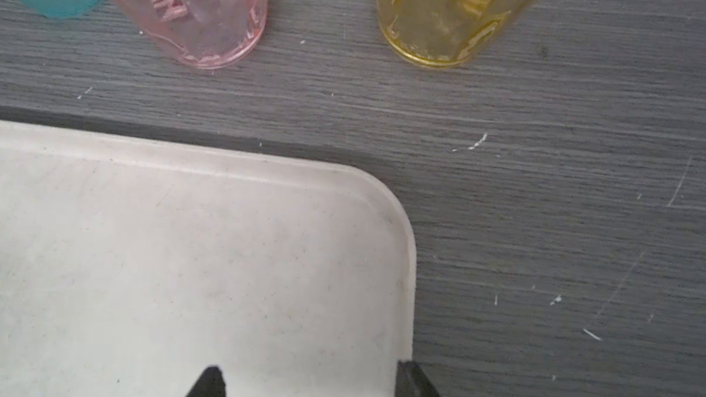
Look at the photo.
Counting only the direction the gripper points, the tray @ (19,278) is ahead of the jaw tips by 2.9 inches.
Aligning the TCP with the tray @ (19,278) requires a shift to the left.
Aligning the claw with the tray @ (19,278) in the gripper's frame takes 5.5 inches left and 1.5 inches down.
